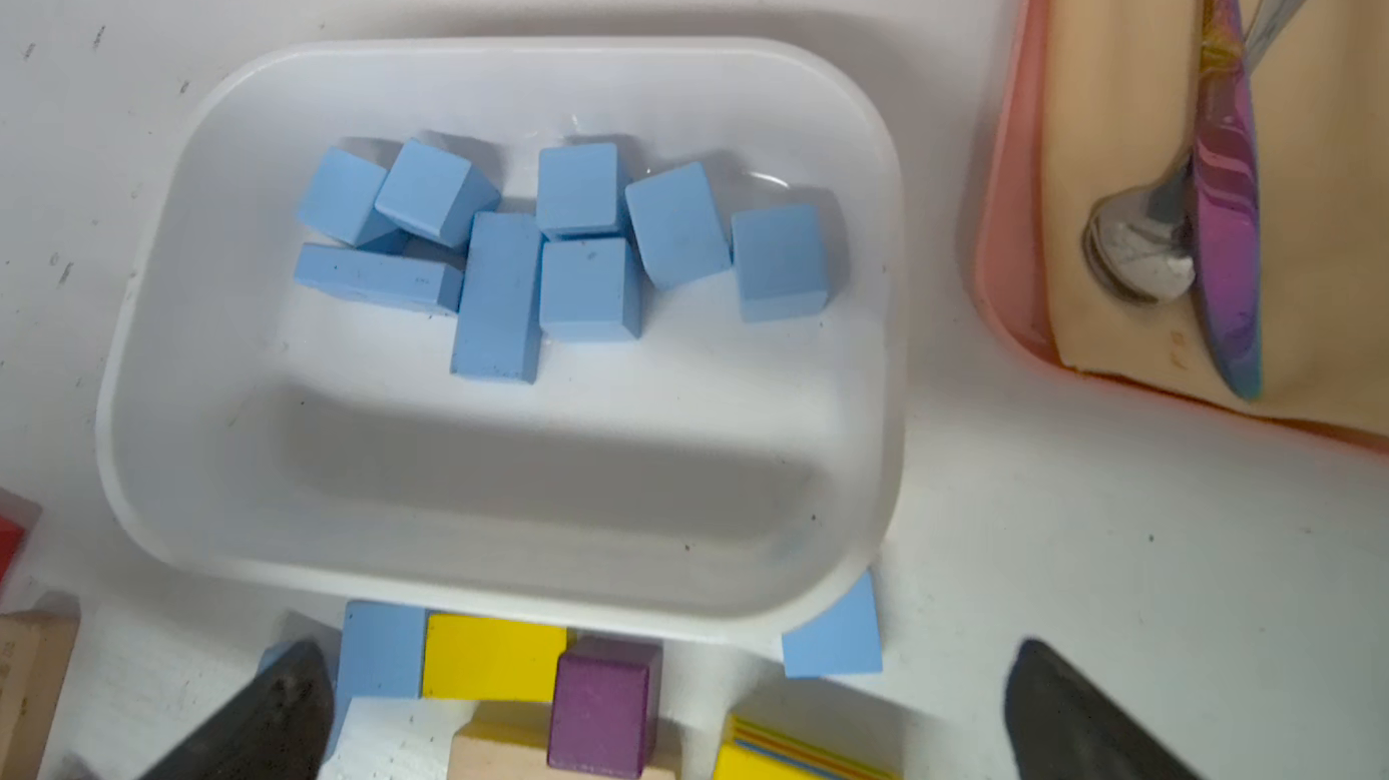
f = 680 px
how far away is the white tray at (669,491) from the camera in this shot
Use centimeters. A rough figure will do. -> I'd estimate 24 cm.
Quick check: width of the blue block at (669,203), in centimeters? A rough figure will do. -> Around 3 cm, I'd say.
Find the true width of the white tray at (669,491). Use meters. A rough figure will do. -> I'd say 0.16 m.
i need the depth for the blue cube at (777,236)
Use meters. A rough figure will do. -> Around 0.23 m.
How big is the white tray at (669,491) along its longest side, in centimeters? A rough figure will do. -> Probably 24 cm.
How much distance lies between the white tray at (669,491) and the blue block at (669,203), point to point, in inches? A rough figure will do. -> That's roughly 4 in.
